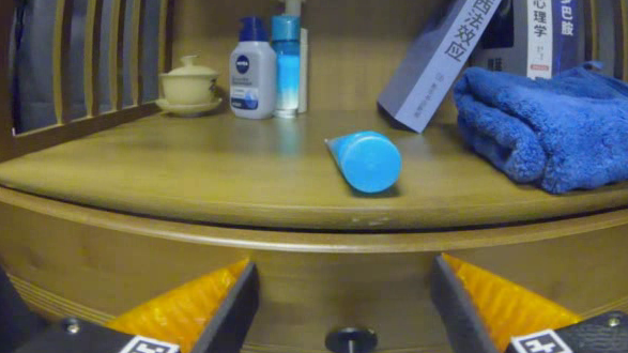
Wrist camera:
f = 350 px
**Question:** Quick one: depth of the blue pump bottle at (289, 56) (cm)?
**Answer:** ~41.6 centimeters.

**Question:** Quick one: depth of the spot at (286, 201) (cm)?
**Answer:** ~17.9 centimeters.

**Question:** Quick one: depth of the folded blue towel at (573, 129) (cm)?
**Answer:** ~15.5 centimeters.

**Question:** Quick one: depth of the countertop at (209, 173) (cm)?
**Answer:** ~21.9 centimeters.

